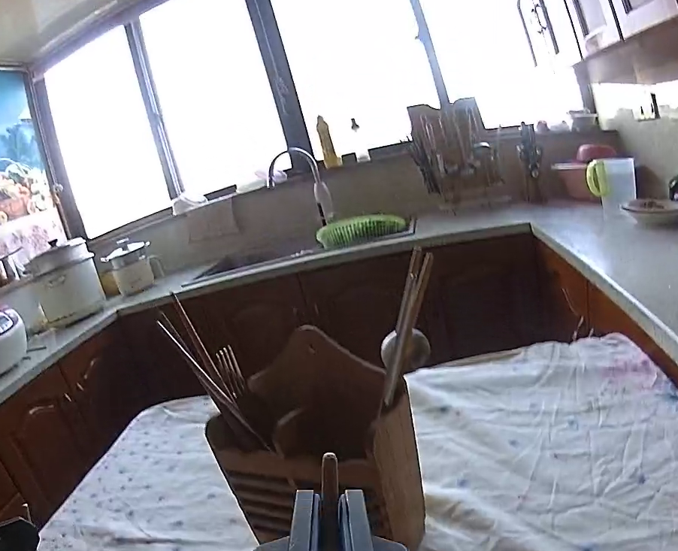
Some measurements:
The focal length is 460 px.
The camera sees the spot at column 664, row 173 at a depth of 1.19 m.
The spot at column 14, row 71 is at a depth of 1.86 m.
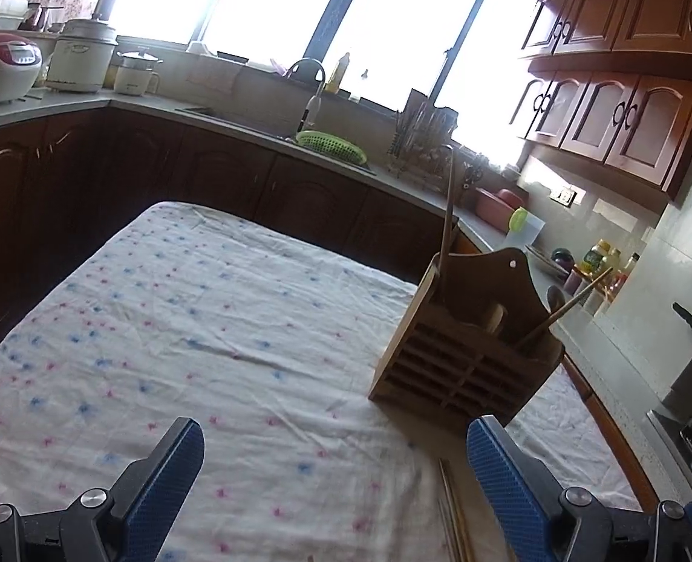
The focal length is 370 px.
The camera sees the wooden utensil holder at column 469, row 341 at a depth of 0.34 m.
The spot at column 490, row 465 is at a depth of 0.09 m.
